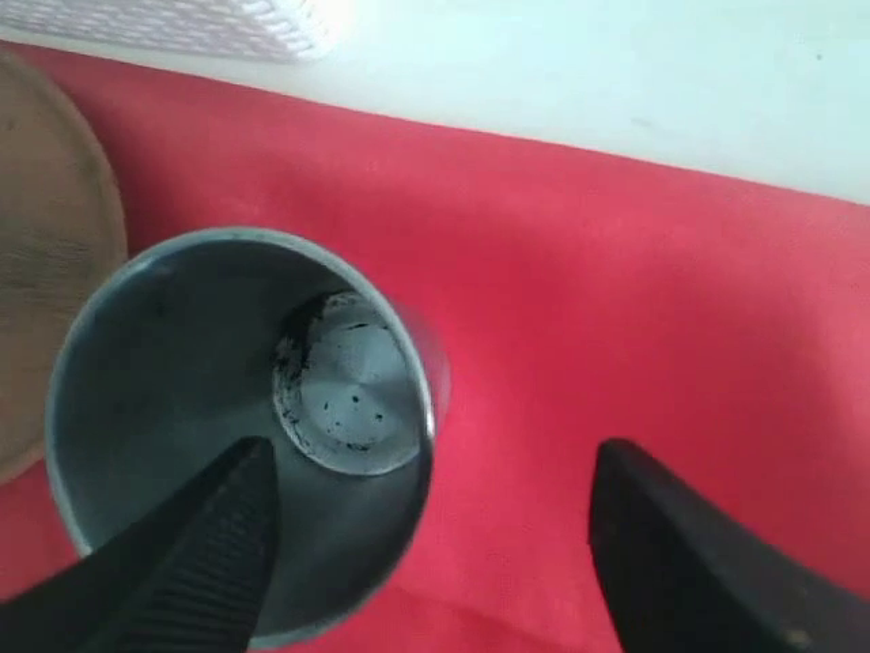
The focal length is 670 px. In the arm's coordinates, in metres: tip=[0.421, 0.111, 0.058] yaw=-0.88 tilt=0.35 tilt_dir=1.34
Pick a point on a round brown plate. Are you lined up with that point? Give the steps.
Round brown plate: at (61, 216)
Where the gripper would land: (440, 487)
Error right in the picture ≈ -0.135 m
Error up in the picture ≈ 0.049 m
Picture right, in the arm's axes = (cos(yaw), sin(yaw)) = (cos(-0.88), sin(-0.88)) = (0.637, -0.771)
Picture up, in the arm's axes = (-sin(yaw), cos(yaw)) = (0.771, 0.637)
Move = error right · picture right + error up · picture up = -0.135 · (0.637, -0.771) + 0.049 · (0.771, 0.637) = (-0.048, 0.135) m
New position = tip + move = (0.421, 0.111) + (-0.048, 0.135) = (0.373, 0.246) m
Length of the move = √((-0.048)² + 0.135²) = 0.143 m
Lined up (within 0.02 m)? 0.143 ≥ 0.02, so no
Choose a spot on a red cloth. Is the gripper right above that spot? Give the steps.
Red cloth: at (681, 312)
Where the gripper would land: (440, 487)
Error right in the picture ≈ 0.048 m
Error up in the picture ≈ 0.029 m
Picture right, in the arm's axes = (cos(yaw), sin(yaw)) = (cos(-0.88), sin(-0.88)) = (0.637, -0.771)
Picture up, in the arm's axes = (-sin(yaw), cos(yaw)) = (0.771, 0.637)
Move = error right · picture right + error up · picture up = 0.048 · (0.637, -0.771) + 0.029 · (0.771, 0.637) = (0.053, -0.019) m
New position = tip + move = (0.421, 0.111) + (0.053, -0.019) = (0.474, 0.092) m
Length of the move = √(0.053² + (-0.019)²) = 0.056 m
Lined up (within 0.02 m)? 0.056 ≥ 0.02, so no
